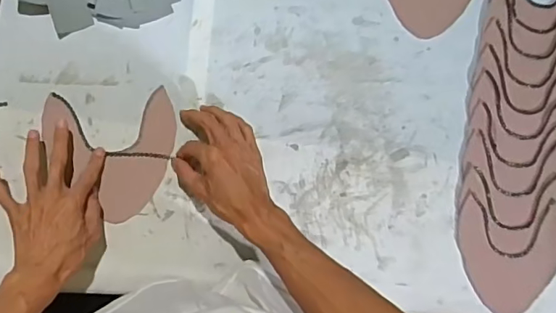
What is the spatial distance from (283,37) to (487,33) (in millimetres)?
315

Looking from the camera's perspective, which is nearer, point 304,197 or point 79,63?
point 79,63

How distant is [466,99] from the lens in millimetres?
752

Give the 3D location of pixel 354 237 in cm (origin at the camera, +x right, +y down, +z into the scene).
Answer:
(10.2, 11.0, 70.2)

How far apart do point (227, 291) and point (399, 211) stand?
27.8 centimetres

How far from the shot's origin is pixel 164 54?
0.63 metres

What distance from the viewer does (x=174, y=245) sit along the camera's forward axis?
2.066 ft

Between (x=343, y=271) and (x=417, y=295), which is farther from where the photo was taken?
(x=417, y=295)

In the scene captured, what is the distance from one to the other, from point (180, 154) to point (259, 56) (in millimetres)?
176

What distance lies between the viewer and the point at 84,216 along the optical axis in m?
0.55

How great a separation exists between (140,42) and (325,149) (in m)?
0.29

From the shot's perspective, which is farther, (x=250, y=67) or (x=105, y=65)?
(x=250, y=67)

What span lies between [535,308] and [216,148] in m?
0.54

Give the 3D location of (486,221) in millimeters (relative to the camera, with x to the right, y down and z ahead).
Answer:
(296, 92, 757)

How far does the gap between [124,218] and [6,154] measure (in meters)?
0.17

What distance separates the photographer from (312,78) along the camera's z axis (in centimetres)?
68.6

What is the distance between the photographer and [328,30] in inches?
27.37

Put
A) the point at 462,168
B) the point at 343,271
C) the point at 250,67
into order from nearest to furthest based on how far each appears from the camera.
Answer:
the point at 343,271 → the point at 250,67 → the point at 462,168

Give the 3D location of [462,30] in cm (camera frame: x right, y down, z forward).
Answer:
(27.1, -18.7, 75.4)

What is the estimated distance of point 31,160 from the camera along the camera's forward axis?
1.747 ft

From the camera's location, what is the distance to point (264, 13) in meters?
0.67

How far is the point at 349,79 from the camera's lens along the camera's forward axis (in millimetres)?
709

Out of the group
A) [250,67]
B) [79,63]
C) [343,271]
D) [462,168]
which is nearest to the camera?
[343,271]
